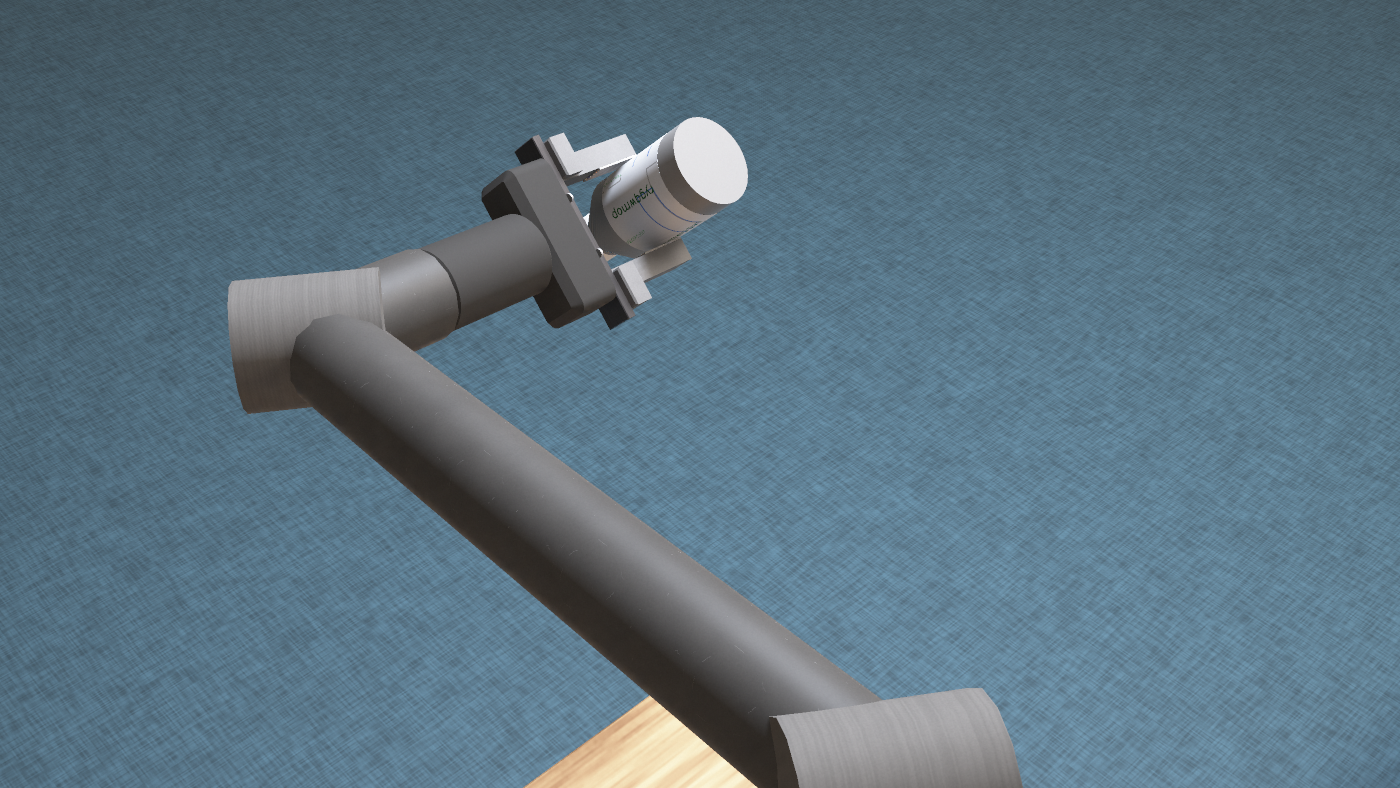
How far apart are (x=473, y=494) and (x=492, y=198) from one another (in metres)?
0.265

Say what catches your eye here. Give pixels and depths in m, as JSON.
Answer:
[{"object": "bottle", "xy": [667, 189], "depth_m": 0.841}]

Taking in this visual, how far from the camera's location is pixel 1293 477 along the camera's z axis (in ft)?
6.975

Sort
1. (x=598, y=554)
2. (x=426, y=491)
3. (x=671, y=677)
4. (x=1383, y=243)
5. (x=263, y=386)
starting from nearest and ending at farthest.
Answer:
1. (x=671, y=677)
2. (x=598, y=554)
3. (x=426, y=491)
4. (x=263, y=386)
5. (x=1383, y=243)

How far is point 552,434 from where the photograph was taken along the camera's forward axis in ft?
7.109

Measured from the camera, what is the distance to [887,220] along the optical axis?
2588 millimetres

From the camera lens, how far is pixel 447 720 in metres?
1.788

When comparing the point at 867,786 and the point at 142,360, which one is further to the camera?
the point at 142,360

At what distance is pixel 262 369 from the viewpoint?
0.692 m

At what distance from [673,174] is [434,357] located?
4.950 feet

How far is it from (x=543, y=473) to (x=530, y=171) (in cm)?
27.1

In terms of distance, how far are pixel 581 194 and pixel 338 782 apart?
1216 mm

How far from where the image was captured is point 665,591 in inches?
21.11

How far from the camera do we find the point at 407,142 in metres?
2.751

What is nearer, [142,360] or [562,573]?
[562,573]

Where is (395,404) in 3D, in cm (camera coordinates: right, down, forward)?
(-12.7, 0.4, 64.2)

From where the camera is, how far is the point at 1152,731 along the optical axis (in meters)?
1.793

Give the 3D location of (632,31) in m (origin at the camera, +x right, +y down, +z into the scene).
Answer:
(-0.136, -0.729, 3.085)
